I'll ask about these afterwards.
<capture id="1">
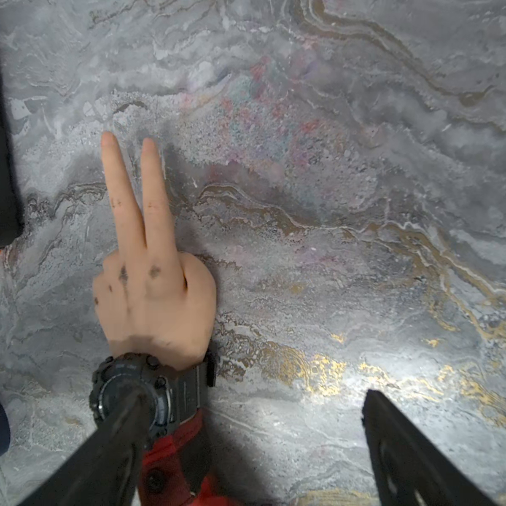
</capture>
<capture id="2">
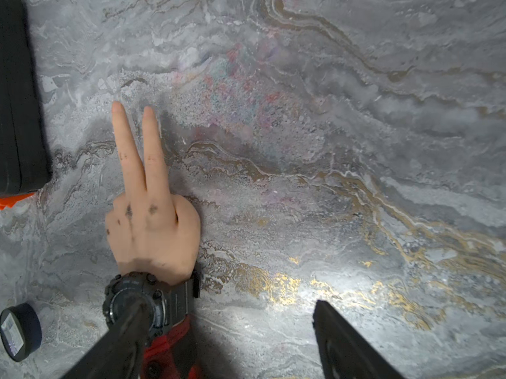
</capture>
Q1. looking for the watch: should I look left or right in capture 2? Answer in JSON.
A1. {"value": "left"}

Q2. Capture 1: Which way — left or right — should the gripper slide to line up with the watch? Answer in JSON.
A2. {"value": "left"}

